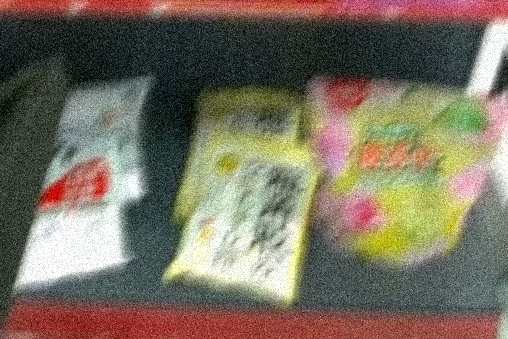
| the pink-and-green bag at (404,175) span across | 15.2 centimeters |
